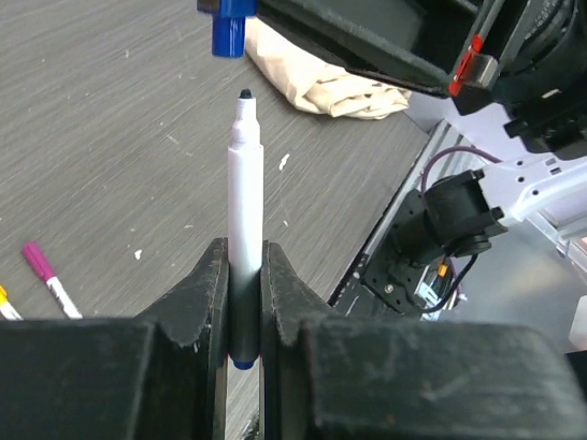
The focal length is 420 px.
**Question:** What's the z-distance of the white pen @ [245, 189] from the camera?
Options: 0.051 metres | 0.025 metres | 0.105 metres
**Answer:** 0.105 metres

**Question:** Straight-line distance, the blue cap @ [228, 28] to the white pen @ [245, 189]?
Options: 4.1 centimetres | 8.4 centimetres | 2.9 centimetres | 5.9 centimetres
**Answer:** 4.1 centimetres

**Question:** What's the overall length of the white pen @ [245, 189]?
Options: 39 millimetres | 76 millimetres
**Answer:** 76 millimetres

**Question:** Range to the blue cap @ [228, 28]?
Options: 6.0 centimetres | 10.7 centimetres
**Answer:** 10.7 centimetres

